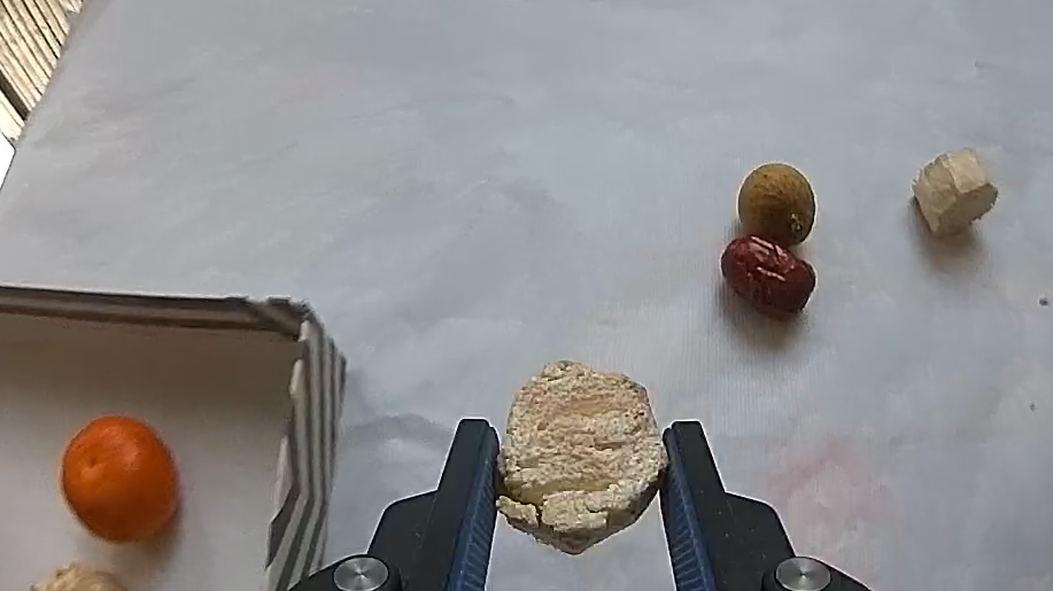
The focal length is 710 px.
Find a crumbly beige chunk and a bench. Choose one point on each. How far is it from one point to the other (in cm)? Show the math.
Crumbly beige chunk: pixel (578, 469), depth ~ 11.0 cm
Bench: pixel (469, 125), depth ~ 23.1 cm
Difference in the image plane ~ 8.9 cm
Depth difference = 23.1 - 11.0 = 12.1 cm
Total distance = sqrt(difference in the image plane**2 + depth difference**2) = sqrt(8.9**2 + 12.1**2) = 15.0 cm
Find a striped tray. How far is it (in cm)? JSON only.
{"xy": [310, 383], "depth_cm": 15.7}
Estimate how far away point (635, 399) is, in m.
0.12
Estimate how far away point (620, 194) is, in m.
0.22
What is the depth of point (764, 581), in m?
0.08
